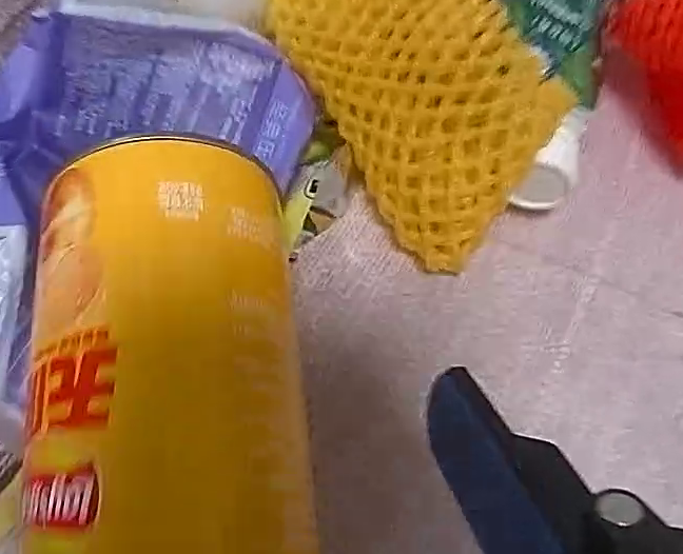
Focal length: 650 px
Prompt: In terms of distance from the camera, by what margin does the point at (330,419) exceed the yellow can located at (170,393)?
(A) 0.033 m (B) 0.066 m
Response: B

Prompt: distance from camera to the point at (222,548)?
(A) 0.052 m (B) 0.106 m
Response: B

Prompt: How far away does the point at (583,157) sit from the point where this was shot?
(A) 0.229 m (B) 0.459 m (C) 0.919 m
Response: A

Prompt: Is the point at (115,539) or is the point at (331,112) the farther one from the camera?
(A) the point at (331,112) (B) the point at (115,539)
Response: A

Prompt: What depth does the camera see the point at (411,205) at?
(A) 0.399 m (B) 0.194 m
Response: B

Prompt: how far is the point at (411,205) from the yellow can located at (170,393) in real life
(A) 0.198 m (B) 0.103 m (C) 0.053 m (D) 0.381 m
Response: B

Prompt: For this image, determine the depth of the point at (330,320).
(A) 0.346 m (B) 0.114 m (C) 0.199 m
Response: C

